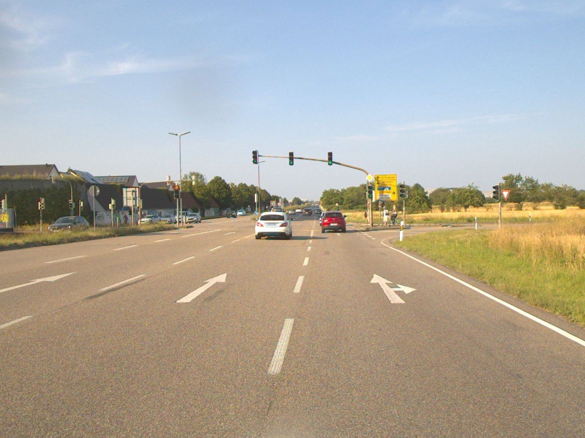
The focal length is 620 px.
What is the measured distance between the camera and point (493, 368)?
20.3 ft

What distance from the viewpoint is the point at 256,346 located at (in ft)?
23.1

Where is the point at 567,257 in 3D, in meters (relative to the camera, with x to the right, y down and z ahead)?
(6.89, 0.93, 15.49)

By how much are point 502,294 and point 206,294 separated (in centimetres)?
533

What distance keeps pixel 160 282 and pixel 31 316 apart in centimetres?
424

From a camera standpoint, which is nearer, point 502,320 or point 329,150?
point 502,320

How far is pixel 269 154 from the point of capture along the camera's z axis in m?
56.1

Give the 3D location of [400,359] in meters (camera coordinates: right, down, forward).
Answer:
(1.11, 1.37, 6.39)

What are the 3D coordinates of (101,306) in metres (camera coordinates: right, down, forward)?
(-3.04, 1.32, 10.02)

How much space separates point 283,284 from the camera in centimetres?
1277

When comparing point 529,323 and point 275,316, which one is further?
point 275,316

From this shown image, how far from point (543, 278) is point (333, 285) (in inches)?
171

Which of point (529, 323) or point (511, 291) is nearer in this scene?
point (529, 323)

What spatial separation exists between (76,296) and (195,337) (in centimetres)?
441

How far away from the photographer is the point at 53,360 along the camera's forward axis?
21.0 ft

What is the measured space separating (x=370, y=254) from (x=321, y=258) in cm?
232

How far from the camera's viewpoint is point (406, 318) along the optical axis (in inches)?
343

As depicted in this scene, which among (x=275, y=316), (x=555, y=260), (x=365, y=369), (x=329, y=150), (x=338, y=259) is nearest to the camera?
(x=365, y=369)

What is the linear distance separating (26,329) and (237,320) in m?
2.71

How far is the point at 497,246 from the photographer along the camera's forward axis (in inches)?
848

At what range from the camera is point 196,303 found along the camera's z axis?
10.3 meters

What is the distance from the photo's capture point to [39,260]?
1899 centimetres

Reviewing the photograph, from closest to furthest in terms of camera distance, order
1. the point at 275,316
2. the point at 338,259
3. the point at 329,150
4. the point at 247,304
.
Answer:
the point at 275,316
the point at 247,304
the point at 338,259
the point at 329,150
